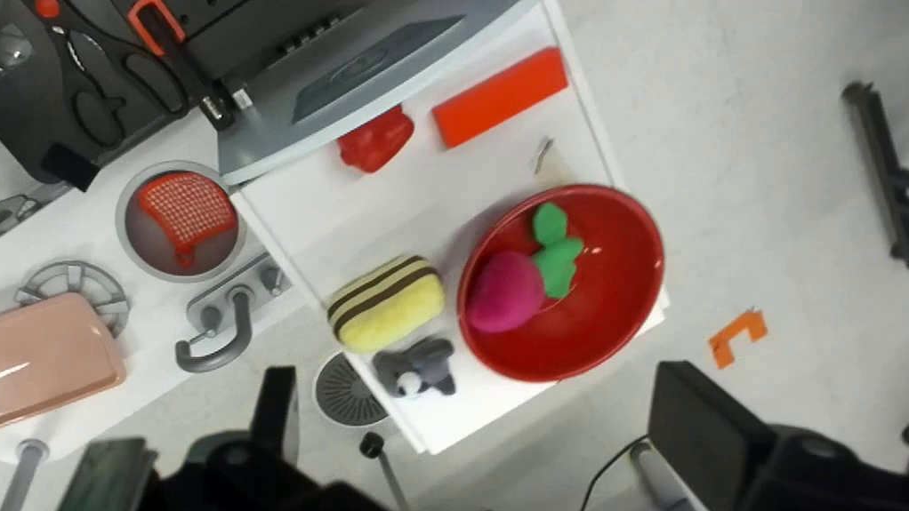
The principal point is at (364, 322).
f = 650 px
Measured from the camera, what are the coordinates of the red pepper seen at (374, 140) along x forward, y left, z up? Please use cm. (41.9, -1.0, 11.5)
